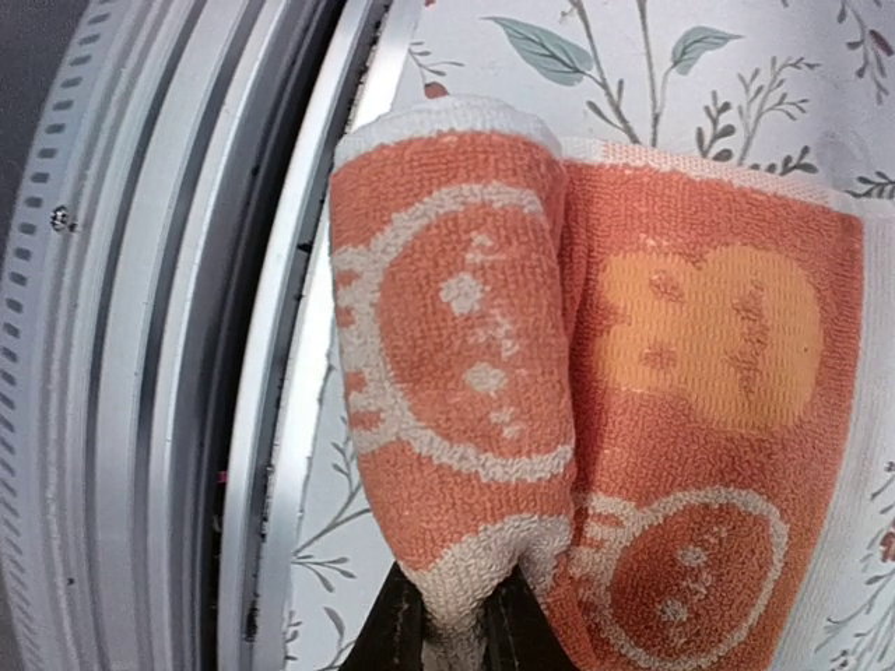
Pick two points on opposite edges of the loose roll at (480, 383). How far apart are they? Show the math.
Real size ~ 3.8 cm
Edge pixels: (344, 388), (569, 380)
Size in pixels = sqrt((569 - 344)**2 + (388 - 380)**2) = 225 px
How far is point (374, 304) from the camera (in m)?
0.07
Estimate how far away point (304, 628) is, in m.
0.12
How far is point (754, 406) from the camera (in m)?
0.09
